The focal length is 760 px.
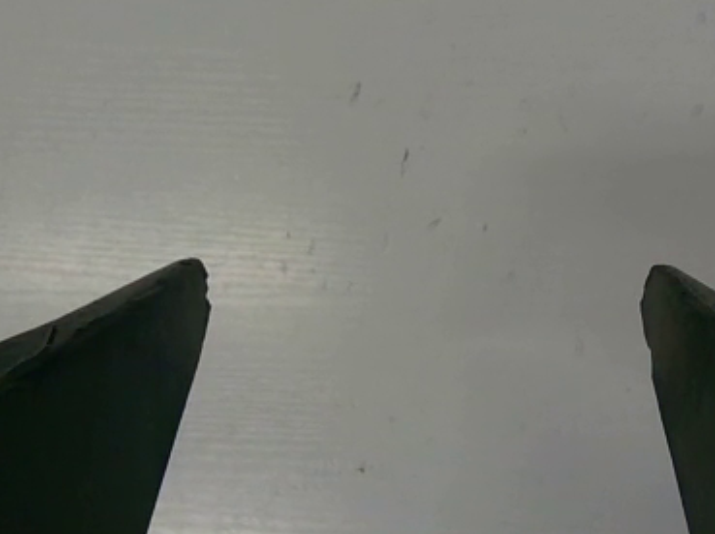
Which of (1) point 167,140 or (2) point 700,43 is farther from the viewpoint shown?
(1) point 167,140

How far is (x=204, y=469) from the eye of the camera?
314mm

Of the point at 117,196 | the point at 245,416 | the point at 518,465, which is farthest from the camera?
the point at 117,196

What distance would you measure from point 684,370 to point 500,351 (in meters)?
0.18

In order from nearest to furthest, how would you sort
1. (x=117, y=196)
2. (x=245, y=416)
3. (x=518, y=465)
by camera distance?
1. (x=518, y=465)
2. (x=245, y=416)
3. (x=117, y=196)

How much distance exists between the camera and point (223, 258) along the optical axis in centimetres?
32.2

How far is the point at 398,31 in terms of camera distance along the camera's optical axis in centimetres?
31.7

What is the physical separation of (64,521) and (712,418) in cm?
8.9

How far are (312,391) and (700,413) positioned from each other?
0.21 meters

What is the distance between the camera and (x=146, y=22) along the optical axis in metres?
0.34

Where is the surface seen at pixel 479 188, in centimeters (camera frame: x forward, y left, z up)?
(30.4, -4.9, 3.2)

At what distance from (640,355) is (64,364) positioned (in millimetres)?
233

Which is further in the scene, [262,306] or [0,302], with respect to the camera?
[0,302]

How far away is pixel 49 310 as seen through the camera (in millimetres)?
334

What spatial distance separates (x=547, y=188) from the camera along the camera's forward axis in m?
0.30

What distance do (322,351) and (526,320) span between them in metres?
0.08

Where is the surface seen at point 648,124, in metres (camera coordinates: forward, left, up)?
(0.293, -0.117, 0.057)

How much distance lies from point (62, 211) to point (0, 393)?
263 mm

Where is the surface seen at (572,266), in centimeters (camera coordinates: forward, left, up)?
(29.4, -8.4, 0.0)

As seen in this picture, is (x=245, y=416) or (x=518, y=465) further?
(x=245, y=416)

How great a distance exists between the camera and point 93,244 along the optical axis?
333 mm

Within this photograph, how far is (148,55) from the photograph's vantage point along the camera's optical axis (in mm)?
338

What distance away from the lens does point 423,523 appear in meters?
0.30
